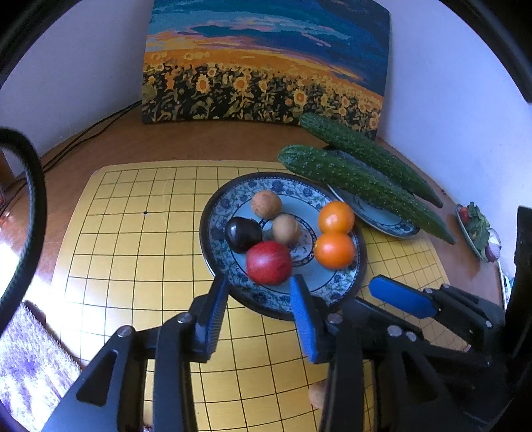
How much distance separates the camera from the blue-patterned plate at (303, 198), in millimeters? Leave out the unit.
208
Let's figure out how wide the red fruit at (268, 263) is. Give it in millimeters. Leave out the unit.
30
Can you see whether the red fruit at (268, 263) or the sunflower painting is farther from the camera?
sunflower painting
Length of the straight line joining the sunflower painting at (272, 60) and the blue-patterned plate at (303, 198), in millimeters? Leave out the unit.
257
